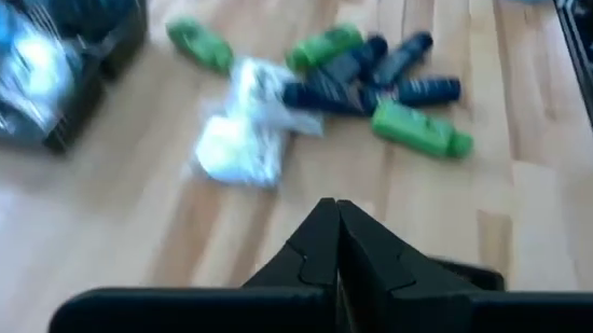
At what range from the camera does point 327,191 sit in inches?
13.76

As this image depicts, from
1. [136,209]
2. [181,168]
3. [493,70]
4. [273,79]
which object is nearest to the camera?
[136,209]

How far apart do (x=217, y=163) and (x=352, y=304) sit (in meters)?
0.262

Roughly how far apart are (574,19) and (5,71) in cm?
86.2

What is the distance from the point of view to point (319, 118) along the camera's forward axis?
0.384m

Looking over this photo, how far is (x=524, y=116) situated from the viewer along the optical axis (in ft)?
1.427

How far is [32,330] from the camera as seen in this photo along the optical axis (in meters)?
0.260

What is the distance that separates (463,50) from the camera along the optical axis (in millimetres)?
503

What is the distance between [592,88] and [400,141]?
325 millimetres

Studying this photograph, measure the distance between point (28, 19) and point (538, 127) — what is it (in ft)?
1.984

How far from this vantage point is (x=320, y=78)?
1.334ft

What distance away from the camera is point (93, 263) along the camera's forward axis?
0.290m

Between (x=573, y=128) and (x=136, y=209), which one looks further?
(x=573, y=128)

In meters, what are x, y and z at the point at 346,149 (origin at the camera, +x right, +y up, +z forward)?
(0.055, 0.019, 0.381)

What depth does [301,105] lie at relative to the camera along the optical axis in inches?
14.66

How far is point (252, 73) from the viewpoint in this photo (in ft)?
1.259

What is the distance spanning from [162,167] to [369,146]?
21.9 centimetres

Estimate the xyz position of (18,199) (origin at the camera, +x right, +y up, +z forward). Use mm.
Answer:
(-250, -30, 315)

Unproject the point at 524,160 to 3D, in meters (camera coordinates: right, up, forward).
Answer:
(0.262, 0.008, 0.394)

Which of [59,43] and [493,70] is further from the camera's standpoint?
[493,70]

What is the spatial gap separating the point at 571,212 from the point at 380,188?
0.205 meters

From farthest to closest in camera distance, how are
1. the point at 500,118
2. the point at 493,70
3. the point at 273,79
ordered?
the point at 493,70, the point at 500,118, the point at 273,79

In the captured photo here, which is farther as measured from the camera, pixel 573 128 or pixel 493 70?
pixel 493 70
